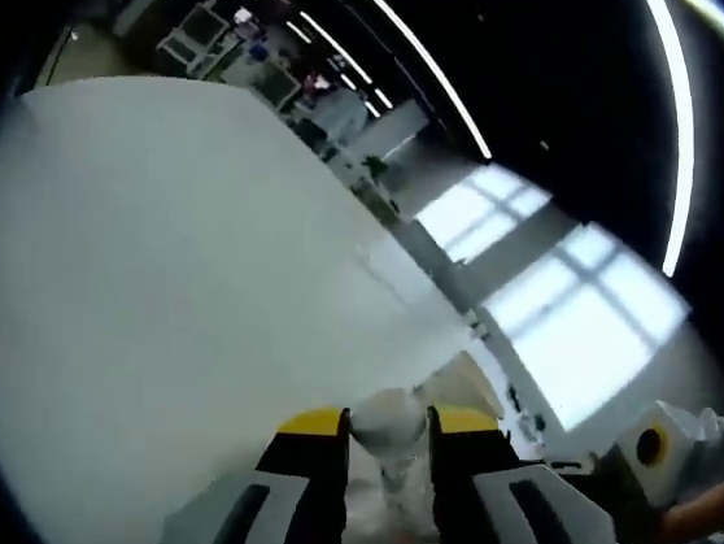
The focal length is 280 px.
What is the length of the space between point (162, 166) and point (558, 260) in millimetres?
3318

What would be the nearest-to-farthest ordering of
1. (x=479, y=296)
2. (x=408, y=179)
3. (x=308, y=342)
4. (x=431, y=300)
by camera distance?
(x=308, y=342), (x=431, y=300), (x=479, y=296), (x=408, y=179)

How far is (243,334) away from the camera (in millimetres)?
149

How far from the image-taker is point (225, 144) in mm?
300

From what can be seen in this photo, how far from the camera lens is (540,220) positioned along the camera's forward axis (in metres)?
2.955

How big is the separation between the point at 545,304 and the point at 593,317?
56.0 centimetres

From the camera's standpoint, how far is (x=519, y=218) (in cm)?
319.2

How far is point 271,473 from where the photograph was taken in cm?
6.1

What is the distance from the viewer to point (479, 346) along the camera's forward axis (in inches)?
49.24

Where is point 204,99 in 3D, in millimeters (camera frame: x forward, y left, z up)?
(334, 264, 288)

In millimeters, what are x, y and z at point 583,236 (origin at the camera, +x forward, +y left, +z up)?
(2412, -2532, 458)

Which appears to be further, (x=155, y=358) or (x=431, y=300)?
(x=431, y=300)

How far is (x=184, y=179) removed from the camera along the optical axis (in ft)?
0.611

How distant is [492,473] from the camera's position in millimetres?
54

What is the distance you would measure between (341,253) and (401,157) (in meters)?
5.574

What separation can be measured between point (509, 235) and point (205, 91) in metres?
3.551

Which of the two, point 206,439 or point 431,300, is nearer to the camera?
point 206,439

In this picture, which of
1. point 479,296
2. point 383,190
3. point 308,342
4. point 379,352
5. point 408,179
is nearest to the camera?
point 308,342

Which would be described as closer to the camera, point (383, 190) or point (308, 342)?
point (308, 342)

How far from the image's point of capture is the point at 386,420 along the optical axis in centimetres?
10.2

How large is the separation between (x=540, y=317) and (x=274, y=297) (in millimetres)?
2859

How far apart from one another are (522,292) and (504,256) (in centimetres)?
59.6

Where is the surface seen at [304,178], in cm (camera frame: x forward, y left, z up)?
(53.2, 11.9, 19.1)
